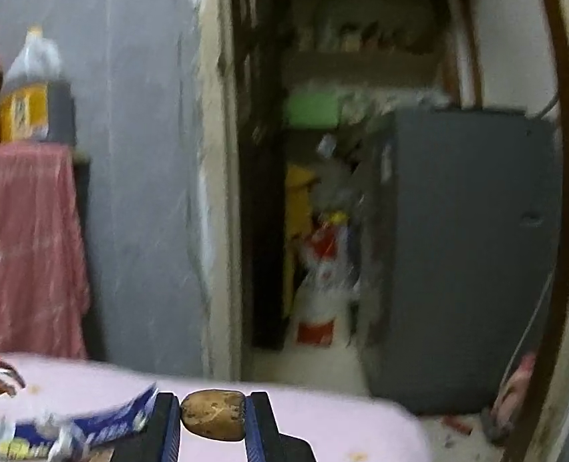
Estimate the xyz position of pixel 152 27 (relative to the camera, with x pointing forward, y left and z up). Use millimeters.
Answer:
(639, 212, 371)

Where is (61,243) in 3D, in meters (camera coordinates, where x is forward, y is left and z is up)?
(0.577, 0.347, -0.011)

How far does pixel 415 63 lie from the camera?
5.897 ft

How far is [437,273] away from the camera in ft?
3.300

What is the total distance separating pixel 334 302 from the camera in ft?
5.251

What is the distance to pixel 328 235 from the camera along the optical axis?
1.605m

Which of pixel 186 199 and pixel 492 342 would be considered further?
pixel 492 342

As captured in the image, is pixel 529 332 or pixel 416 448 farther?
pixel 529 332

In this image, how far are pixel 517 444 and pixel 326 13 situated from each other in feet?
6.183

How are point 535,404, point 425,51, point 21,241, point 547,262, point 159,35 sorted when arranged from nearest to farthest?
point 21,241
point 159,35
point 535,404
point 547,262
point 425,51

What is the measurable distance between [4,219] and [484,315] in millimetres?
1099

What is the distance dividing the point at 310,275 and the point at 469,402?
0.779 m

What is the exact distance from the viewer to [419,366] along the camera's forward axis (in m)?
1.052

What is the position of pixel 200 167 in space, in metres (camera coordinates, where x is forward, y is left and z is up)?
(0.673, 0.138, 0.109)

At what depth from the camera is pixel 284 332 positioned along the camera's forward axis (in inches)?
63.71

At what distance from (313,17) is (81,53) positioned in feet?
4.788

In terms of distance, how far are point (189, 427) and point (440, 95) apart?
78.02 inches

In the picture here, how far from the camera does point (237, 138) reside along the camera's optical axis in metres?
0.713

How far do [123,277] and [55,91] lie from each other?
0.365 meters

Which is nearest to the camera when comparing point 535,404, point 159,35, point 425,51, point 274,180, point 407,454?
point 407,454

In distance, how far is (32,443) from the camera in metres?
0.223

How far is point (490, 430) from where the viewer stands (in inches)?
38.13

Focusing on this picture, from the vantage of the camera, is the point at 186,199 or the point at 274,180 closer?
the point at 186,199
